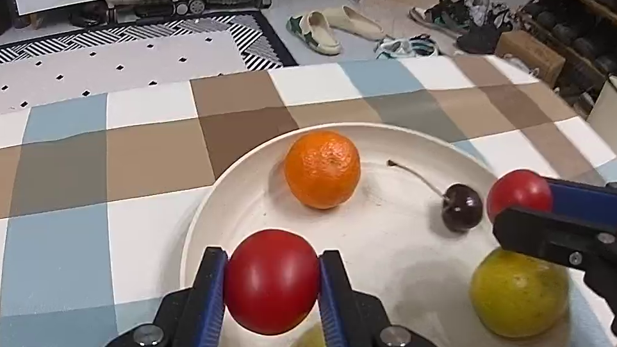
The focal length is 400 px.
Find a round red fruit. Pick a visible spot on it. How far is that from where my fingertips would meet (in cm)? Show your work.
Where the fingertips would meet: pixel (270, 262), depth ≈ 13.1 cm
Round red fruit: pixel (273, 270), depth ≈ 10.7 cm
Forward = object depth − fingertip depth = 10.7 − 13.1 = -2.4 cm
Right of the fingertips ≈ 0.1 cm
Down from the fingertips ≈ -0.4 cm
Straight-line distance = √(forward² + right² + down²) = √((-2.4)² + 0.1² + (-0.4)²) = 2.4 cm
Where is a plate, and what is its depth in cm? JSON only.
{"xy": [398, 250], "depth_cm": 20.1}
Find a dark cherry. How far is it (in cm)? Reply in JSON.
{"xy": [462, 204], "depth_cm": 20.1}
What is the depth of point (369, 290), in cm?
18.3
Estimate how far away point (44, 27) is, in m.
1.297
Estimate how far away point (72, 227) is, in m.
0.197
